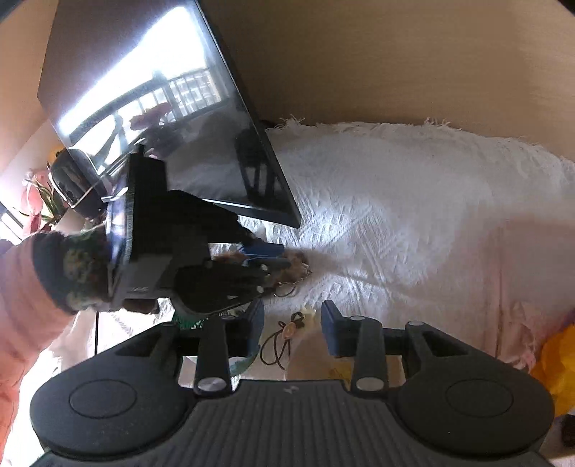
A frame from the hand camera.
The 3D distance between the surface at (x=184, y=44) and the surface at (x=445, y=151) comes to 9.7 in.
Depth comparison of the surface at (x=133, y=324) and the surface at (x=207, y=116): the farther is the surface at (x=133, y=324).
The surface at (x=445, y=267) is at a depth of 9.0 in.
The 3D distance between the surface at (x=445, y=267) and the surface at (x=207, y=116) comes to 10.0 in.
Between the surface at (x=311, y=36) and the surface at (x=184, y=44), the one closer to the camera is the surface at (x=184, y=44).
